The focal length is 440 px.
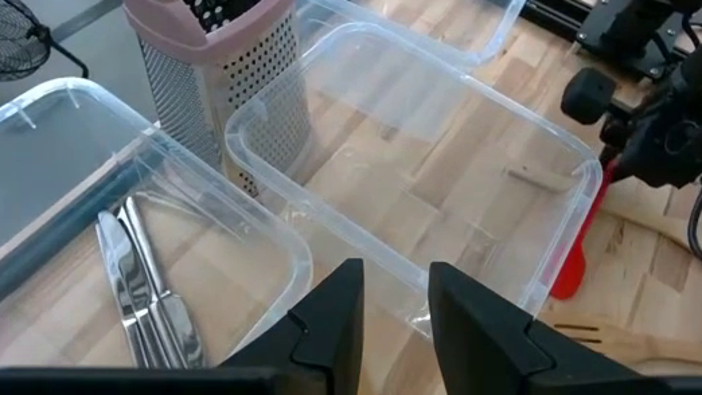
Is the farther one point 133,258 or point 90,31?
point 90,31

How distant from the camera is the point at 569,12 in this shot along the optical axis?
670mm

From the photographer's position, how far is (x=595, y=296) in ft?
1.484

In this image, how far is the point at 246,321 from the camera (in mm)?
408

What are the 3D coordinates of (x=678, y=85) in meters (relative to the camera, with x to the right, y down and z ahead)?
(0.295, -0.101, 0.386)

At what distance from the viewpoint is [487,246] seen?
0.471m

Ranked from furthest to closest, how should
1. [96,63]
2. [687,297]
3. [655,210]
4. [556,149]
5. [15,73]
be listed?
[96,63]
[15,73]
[655,210]
[687,297]
[556,149]

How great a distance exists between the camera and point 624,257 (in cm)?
47.9

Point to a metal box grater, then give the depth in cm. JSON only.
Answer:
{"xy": [214, 47], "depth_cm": 29.7}

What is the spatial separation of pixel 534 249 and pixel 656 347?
14.9cm

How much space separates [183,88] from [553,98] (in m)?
0.486

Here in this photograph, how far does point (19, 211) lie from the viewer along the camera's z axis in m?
0.397

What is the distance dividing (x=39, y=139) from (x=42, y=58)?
4.562 ft

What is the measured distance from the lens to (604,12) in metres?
0.655

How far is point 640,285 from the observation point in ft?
1.521

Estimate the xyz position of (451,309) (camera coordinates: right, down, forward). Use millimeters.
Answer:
(20, 22, 86)

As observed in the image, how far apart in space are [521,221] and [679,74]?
0.201 meters

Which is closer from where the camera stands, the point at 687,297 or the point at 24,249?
the point at 24,249
